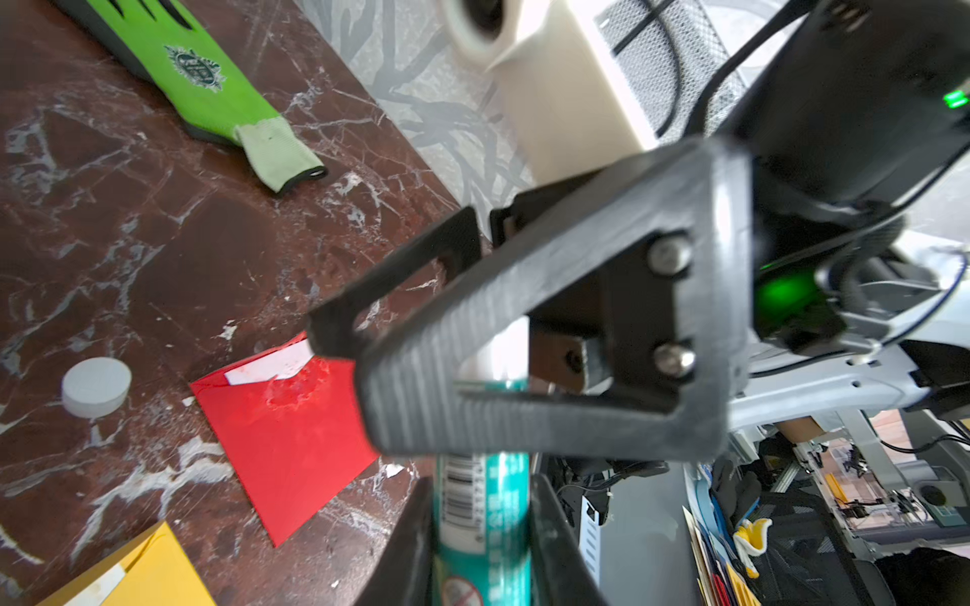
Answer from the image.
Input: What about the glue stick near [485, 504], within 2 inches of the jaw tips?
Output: yep
